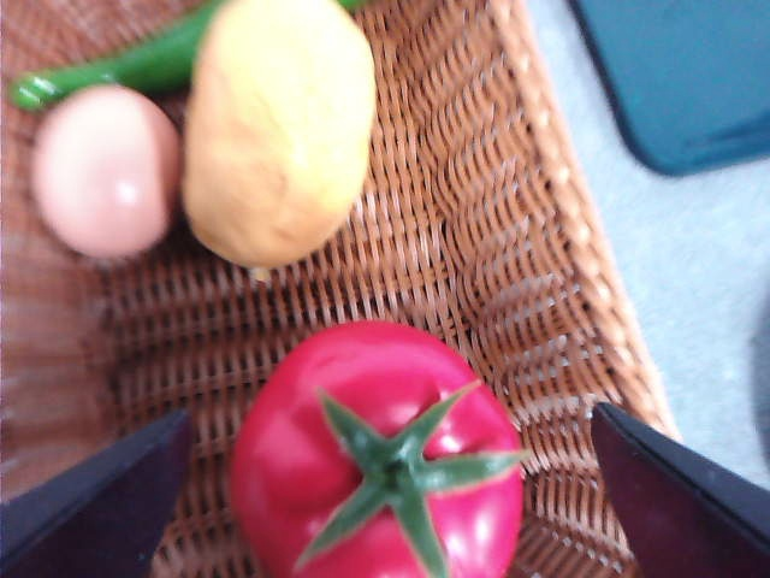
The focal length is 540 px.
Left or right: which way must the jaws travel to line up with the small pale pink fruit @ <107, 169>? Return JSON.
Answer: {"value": "left"}
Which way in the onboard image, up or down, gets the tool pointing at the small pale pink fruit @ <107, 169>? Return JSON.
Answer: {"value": "up"}
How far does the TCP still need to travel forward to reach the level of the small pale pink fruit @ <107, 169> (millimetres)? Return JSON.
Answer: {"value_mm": 68}
